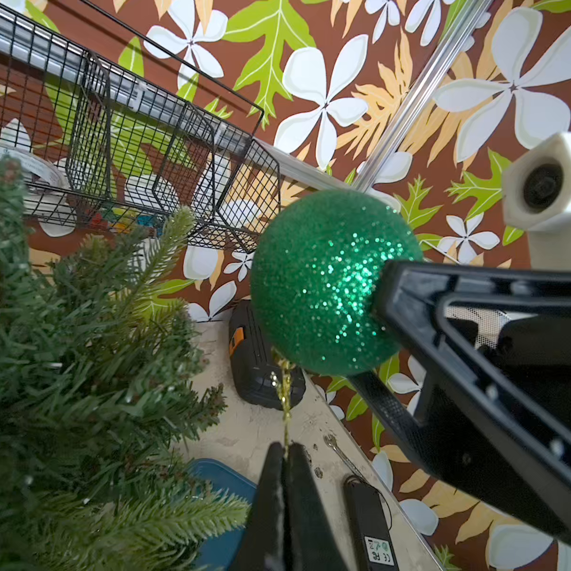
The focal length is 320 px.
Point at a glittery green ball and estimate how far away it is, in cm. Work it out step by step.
Location: (332, 239)
Opposite edges: (308, 369), (354, 192)
Size in pixels = √((354 - 308)² + (369 - 192)²) = 183 px
True size ≈ 5.1 cm
Distance from the camera = focal length × true size / size in pixels = 320 × 5.1 / 183 = 8.9 cm
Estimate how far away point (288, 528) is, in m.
0.067
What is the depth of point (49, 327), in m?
0.128
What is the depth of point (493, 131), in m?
0.603
